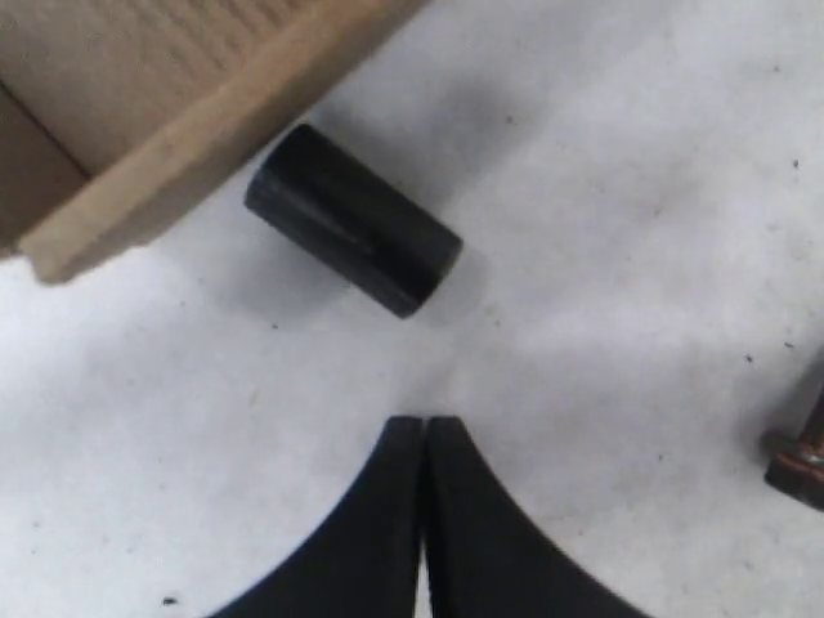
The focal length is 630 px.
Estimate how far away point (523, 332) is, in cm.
12.0
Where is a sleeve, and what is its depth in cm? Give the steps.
Position in the image: (354, 219)
Edge pixels: (267, 158), (438, 285)
Apparent size = √((438 − 267)² + (285 − 158)²) = 213 px
Physical size ≈ 3.4 cm
Depth = focal length × physical size / apparent size = 630 × 3.4 / 213 = 10.1 cm
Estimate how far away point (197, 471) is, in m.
0.12
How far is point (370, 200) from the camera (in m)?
0.10
